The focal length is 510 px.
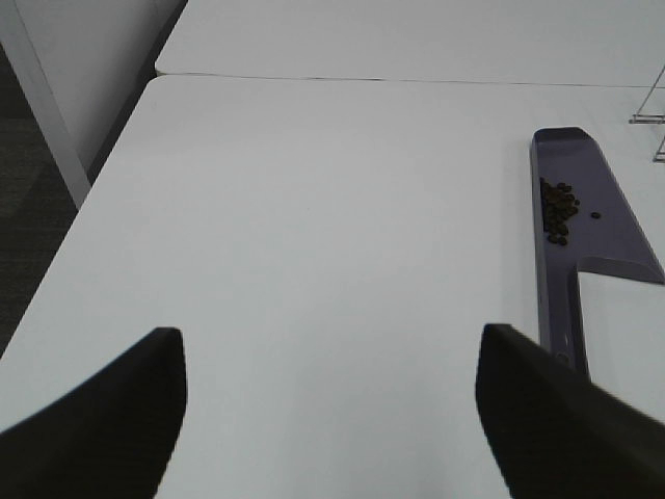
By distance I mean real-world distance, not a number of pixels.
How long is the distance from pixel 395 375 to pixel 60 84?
442mm

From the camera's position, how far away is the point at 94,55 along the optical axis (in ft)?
2.061

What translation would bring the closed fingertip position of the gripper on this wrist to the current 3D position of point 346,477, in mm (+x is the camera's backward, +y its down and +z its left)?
(-221, 134, -11)

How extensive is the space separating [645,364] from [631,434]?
383mm

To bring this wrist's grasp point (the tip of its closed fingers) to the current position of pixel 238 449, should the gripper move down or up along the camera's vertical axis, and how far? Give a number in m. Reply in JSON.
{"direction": "down", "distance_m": 0.121}

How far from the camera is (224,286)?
1.453 ft

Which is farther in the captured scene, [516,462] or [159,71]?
[159,71]

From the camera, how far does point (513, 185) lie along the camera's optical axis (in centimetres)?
52.5

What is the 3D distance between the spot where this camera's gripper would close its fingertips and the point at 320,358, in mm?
286

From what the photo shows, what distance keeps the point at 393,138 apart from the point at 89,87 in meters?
0.362

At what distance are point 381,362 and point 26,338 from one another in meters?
0.281

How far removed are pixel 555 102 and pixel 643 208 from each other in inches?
7.02

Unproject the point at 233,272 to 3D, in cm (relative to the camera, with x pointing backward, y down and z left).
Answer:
(-45.3, 4.1, 8.6)

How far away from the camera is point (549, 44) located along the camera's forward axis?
0.709 m

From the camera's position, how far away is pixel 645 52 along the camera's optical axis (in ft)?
2.278

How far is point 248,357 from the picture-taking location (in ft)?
1.308

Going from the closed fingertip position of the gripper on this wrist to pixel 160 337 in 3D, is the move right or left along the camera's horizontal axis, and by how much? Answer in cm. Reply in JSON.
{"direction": "left", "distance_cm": 3.6}

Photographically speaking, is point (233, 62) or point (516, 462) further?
point (233, 62)

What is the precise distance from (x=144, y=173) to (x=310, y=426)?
319mm

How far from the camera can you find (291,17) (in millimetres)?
761

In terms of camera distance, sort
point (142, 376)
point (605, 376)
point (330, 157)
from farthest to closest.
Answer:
point (330, 157), point (605, 376), point (142, 376)

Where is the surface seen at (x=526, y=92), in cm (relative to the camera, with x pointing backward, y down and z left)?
(-63.4, -16.6, -24.0)

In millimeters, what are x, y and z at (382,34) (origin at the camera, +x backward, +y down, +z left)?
(-726, -271, -74)

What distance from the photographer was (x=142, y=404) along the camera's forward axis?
0.095 metres

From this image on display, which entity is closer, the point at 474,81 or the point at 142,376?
the point at 142,376

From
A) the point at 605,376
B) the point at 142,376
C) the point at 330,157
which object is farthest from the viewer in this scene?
the point at 330,157

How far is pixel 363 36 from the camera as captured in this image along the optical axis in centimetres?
72.4
